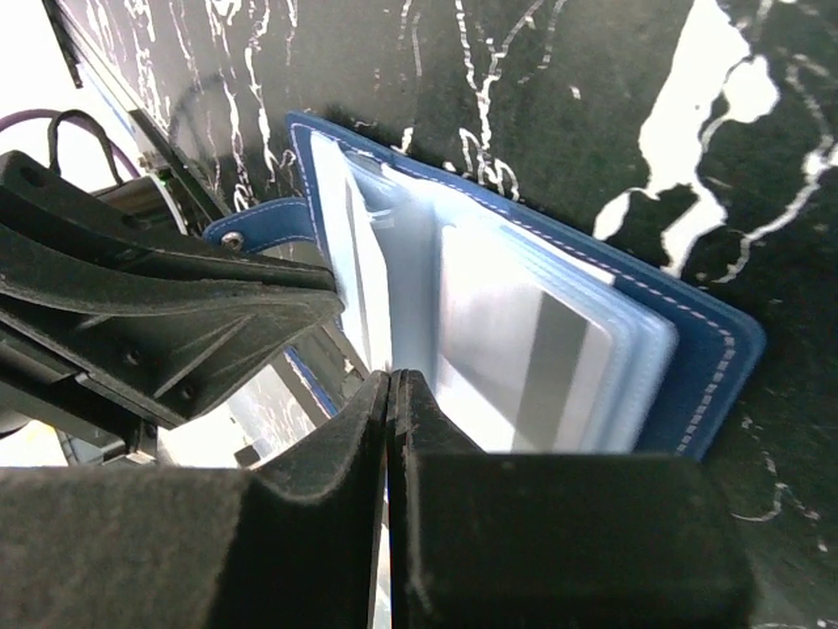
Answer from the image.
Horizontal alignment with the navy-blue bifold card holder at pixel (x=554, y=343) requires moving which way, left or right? Right.
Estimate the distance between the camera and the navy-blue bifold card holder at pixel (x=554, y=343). 11.1 cm.
